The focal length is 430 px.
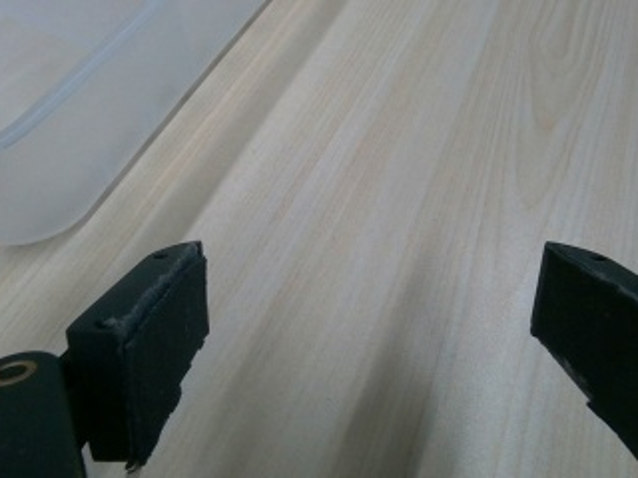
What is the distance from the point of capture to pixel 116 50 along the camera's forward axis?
4.35 inches

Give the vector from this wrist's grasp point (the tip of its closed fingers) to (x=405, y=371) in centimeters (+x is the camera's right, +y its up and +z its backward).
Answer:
(1.3, -3.2, -1.6)

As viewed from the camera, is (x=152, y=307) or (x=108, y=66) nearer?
(x=152, y=307)

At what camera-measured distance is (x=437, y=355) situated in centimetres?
13.2

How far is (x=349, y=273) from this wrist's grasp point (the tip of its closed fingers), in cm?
2.9

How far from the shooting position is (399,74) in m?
0.19

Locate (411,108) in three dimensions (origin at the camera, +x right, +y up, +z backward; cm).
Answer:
(3.9, 5.5, -17.9)

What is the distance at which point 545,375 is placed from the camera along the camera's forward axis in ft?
0.43

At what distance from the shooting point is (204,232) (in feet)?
0.47

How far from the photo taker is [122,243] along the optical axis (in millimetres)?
140

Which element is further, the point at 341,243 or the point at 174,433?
the point at 341,243

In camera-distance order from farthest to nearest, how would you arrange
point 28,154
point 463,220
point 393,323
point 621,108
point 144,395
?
point 621,108
point 463,220
point 393,323
point 28,154
point 144,395

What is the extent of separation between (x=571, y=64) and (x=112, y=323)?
0.23 meters

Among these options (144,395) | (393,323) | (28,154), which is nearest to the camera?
(144,395)

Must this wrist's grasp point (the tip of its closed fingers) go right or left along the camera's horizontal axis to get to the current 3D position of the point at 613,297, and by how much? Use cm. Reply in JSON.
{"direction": "right", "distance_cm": 3.7}

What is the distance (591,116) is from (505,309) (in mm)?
109

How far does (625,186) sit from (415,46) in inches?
4.25

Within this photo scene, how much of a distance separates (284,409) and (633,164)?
0.563 ft

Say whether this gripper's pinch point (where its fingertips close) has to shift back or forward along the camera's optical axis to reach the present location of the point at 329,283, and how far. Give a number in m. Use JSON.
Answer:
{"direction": "forward", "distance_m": 0.027}

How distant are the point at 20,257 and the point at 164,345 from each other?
8.9cm

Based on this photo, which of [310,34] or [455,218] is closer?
[455,218]

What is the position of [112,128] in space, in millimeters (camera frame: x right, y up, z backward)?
(-59, 32, -126)

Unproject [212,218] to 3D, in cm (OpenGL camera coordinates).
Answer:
(-3.6, 0.7, -14.7)

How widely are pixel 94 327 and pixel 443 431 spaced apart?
0.324 feet

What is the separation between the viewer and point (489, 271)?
147mm

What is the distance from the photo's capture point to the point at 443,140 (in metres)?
0.17

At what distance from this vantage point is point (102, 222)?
0.468 ft
